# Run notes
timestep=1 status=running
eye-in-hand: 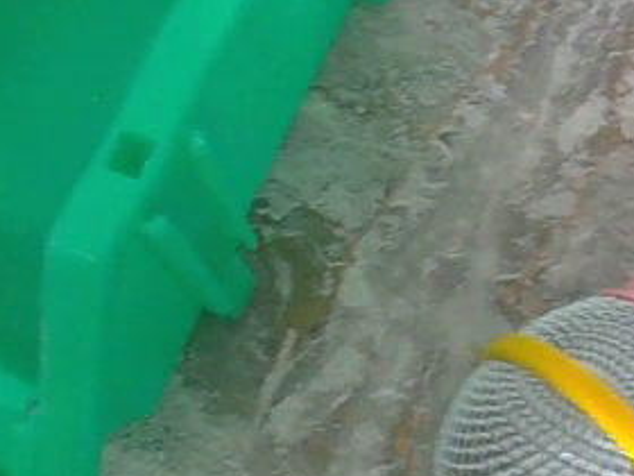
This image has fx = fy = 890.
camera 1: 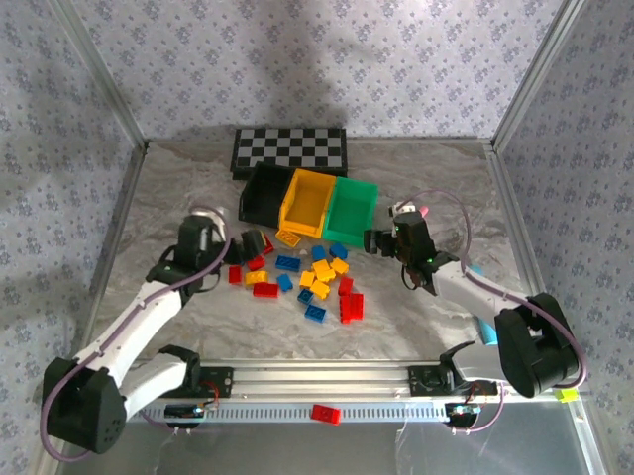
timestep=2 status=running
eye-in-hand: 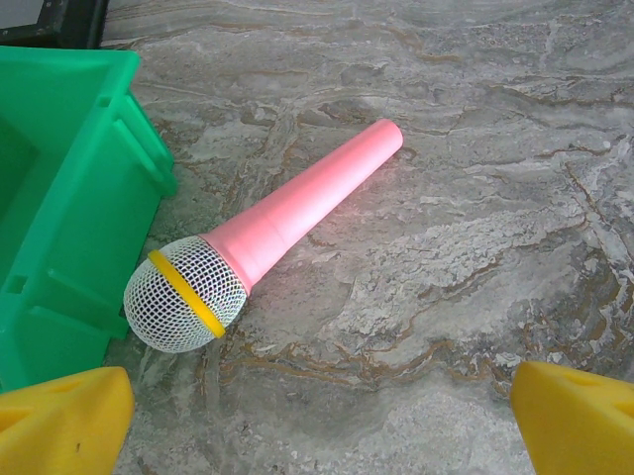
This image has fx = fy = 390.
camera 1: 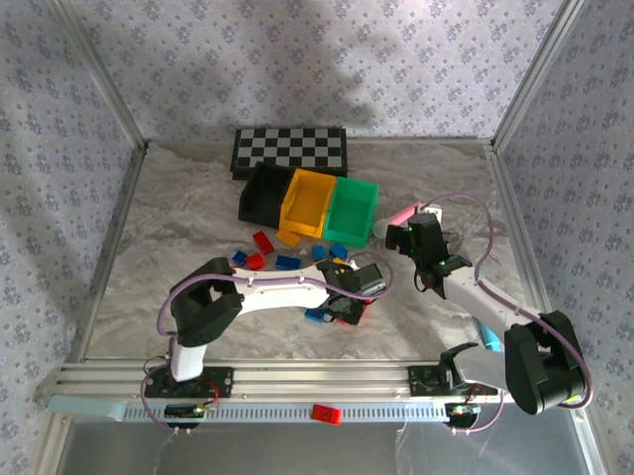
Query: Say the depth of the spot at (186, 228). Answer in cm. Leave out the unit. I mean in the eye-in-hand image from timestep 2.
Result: 23.4
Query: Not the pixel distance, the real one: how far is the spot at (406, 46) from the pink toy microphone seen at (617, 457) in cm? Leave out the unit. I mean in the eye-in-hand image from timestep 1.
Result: 12.5
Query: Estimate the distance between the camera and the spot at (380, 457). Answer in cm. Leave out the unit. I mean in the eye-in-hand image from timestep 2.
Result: 17.3
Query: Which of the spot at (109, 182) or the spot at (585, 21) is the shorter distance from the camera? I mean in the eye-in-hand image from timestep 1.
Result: spot at (109, 182)
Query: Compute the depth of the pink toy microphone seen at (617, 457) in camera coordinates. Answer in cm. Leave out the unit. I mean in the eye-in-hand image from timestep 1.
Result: 13.0
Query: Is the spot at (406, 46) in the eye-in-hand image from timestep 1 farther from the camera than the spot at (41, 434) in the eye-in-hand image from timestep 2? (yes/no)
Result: yes
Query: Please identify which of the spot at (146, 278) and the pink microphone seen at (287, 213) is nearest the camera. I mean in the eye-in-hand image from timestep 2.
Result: spot at (146, 278)
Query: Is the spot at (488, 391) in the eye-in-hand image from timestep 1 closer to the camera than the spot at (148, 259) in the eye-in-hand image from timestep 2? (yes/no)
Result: yes
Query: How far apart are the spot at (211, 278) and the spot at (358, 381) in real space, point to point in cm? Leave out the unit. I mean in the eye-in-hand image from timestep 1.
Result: 4.5
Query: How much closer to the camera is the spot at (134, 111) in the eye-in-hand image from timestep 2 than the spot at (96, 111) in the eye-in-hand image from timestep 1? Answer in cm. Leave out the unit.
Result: 3.3
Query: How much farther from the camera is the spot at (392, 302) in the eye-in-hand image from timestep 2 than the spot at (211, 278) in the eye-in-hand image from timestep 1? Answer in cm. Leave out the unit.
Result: 3.4
